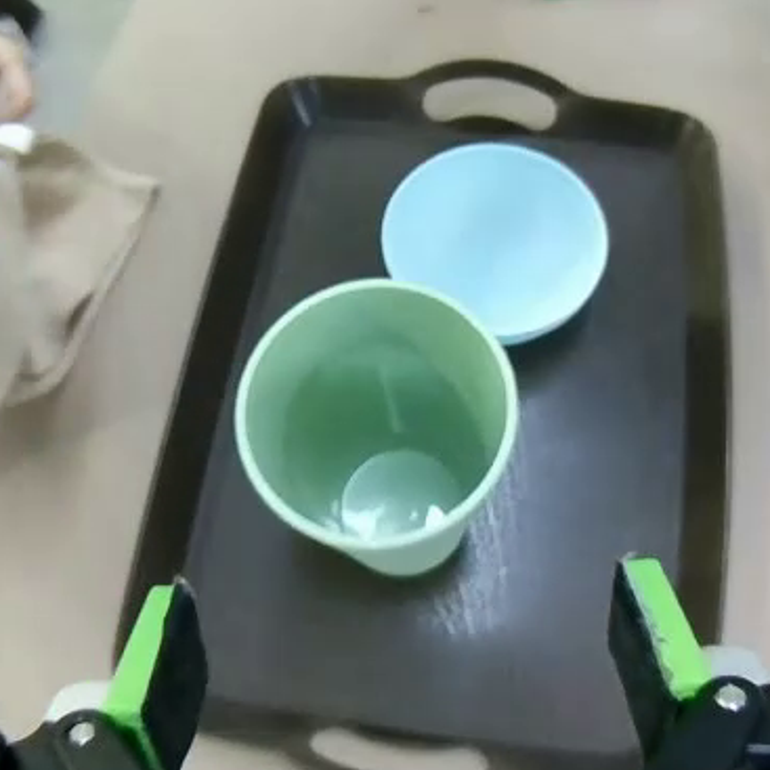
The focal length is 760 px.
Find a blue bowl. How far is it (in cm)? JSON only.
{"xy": [496, 238], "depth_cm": 37.8}
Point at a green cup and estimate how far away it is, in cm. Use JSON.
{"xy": [376, 429], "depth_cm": 35.2}
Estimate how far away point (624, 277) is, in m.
0.418
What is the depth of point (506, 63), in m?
0.449
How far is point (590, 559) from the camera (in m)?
0.357
